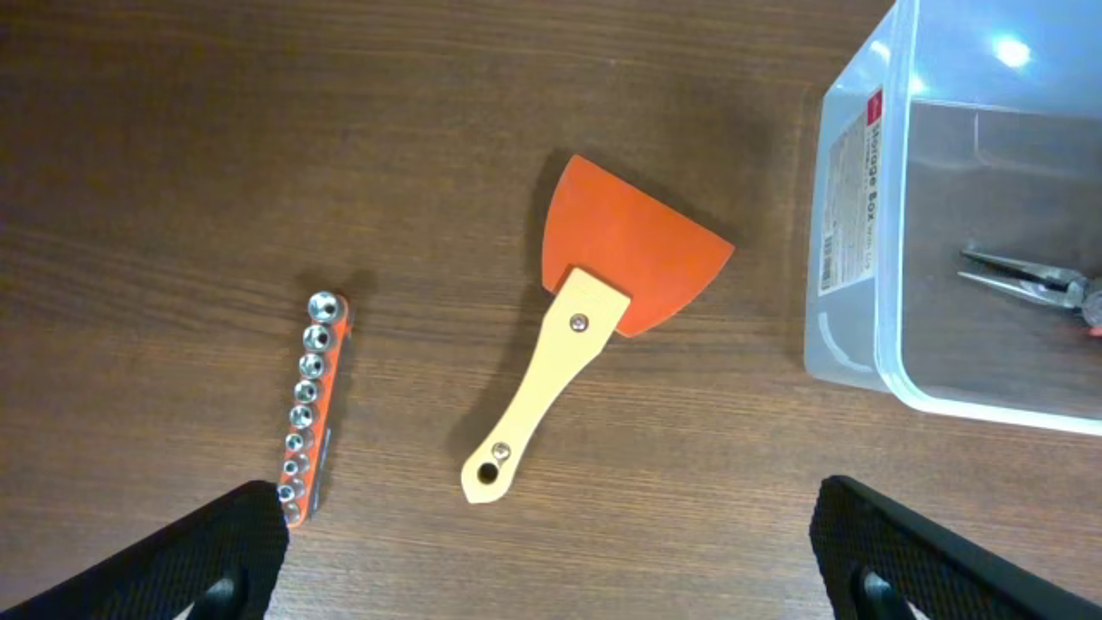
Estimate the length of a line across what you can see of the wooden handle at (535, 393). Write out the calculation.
Actual size: about 12.8 cm
Edges: (471, 502), (603, 282)
Size in the image = sqrt((603 - 471)^2 + (502 - 282)^2) = 257 px
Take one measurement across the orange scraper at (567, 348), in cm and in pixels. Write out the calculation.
Actual size: about 17.8 cm
Edges: (480, 501), (654, 200)
Size in the image = sqrt((654 - 480)^2 + (501 - 200)^2) = 348 px
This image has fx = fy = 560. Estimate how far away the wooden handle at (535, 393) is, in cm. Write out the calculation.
Depth = focal length * actual size / size in the image = 560 * 12.8 / 257 = 27.9 cm
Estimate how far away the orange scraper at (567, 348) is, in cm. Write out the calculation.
Depth = focal length * actual size / size in the image = 560 * 17.8 / 348 = 28.6 cm
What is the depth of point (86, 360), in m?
0.304
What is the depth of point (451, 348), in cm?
30.1
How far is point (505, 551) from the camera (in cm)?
28.8
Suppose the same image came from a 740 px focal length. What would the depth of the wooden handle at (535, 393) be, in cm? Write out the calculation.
Depth = focal length * actual size / size in the image = 740 * 12.8 / 257 = 36.9 cm
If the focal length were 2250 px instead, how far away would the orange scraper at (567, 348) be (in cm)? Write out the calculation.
Depth = focal length * actual size / size in the image = 2250 * 17.8 / 348 = 115.1 cm
